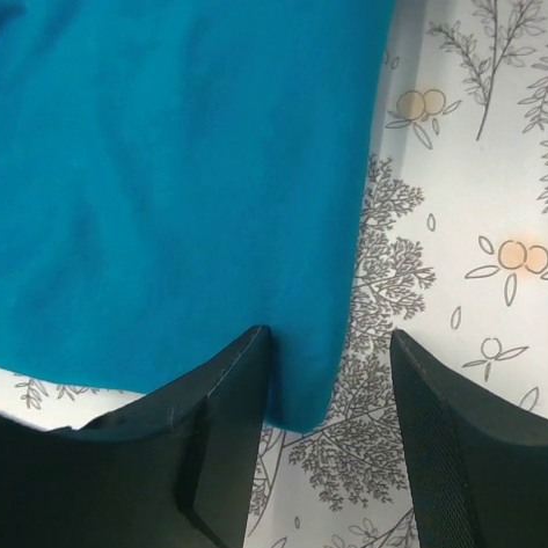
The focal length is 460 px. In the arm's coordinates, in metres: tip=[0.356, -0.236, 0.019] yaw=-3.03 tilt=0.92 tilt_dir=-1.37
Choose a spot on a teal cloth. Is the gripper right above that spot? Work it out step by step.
Teal cloth: pixel (169, 150)
Where the gripper would land: (328, 336)
Error right in the picture ≈ -0.053 m
Error up in the picture ≈ 0.063 m
Picture right, in the arm's axes = (cos(yaw), sin(yaw)) = (cos(-3.03), sin(-3.03)) = (-0.994, -0.111)
Picture up, in the arm's axes = (-sin(yaw), cos(yaw)) = (0.111, -0.994)
Move = error right × picture right + error up × picture up = -0.053 × (-0.994, -0.111) + 0.063 × (0.111, -0.994) = (0.060, -0.057) m
Goal = tip + move = (0.356, -0.236) + (0.060, -0.057) = (0.416, -0.293) m
Length of the move = √(0.060² + (-0.057)²) = 0.083 m
Lined up (within 0.02 m)? 0.083 ≥ 0.02, so no
